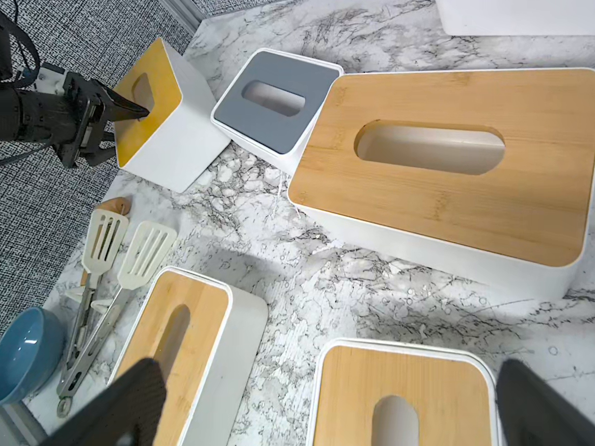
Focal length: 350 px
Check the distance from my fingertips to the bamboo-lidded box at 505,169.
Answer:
18.0 cm
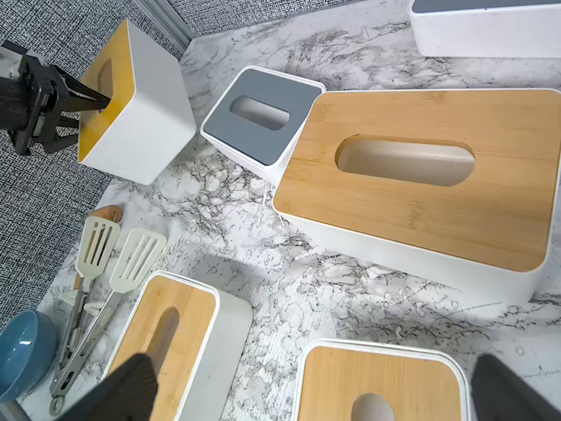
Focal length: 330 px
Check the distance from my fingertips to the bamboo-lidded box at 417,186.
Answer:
17.7 cm
